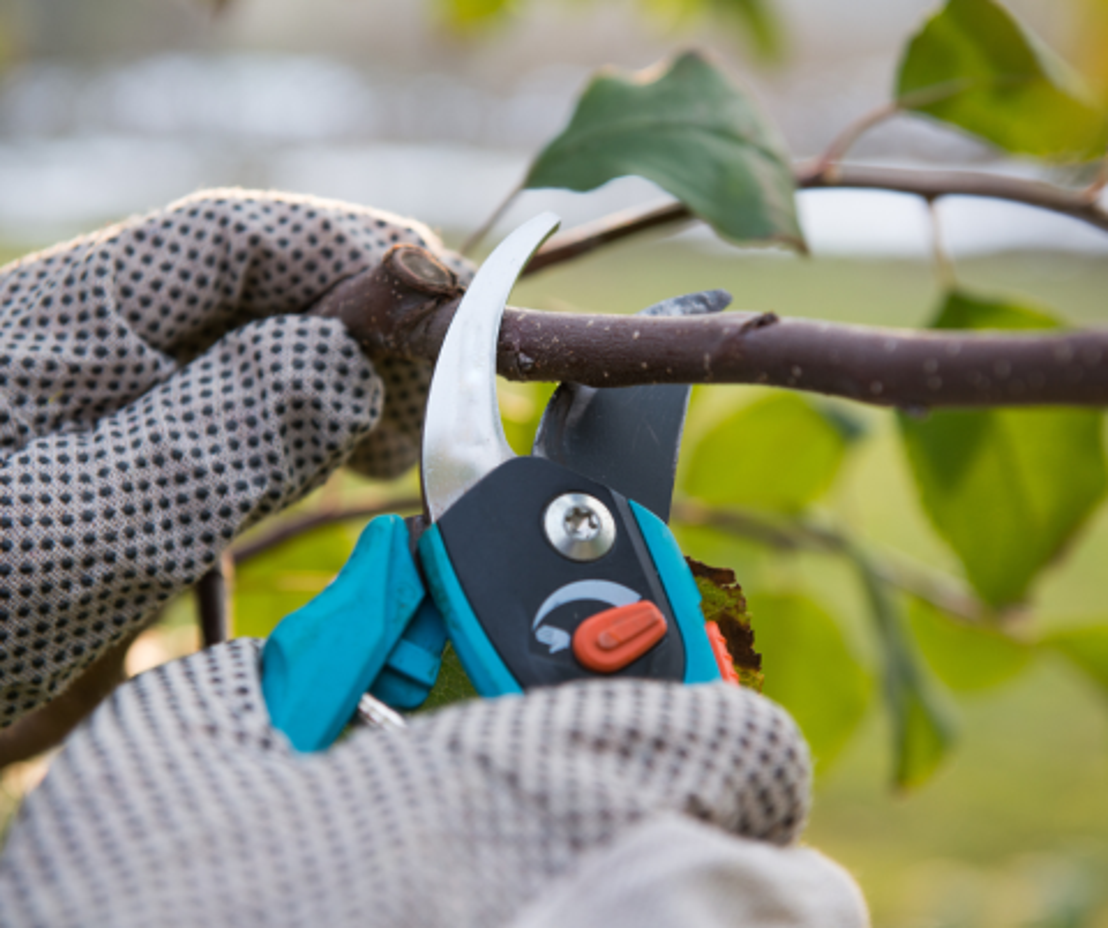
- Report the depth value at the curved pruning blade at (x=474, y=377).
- 25.1 cm
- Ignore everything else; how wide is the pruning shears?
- 6.2 cm
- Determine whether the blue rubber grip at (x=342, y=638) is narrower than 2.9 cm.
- yes
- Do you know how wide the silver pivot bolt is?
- 1.2 cm
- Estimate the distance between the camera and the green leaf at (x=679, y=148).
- 33.7 cm
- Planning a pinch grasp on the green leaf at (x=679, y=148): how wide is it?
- 3.1 cm
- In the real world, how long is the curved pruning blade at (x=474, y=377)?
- 5.3 cm
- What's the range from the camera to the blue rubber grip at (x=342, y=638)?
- 23.1 cm
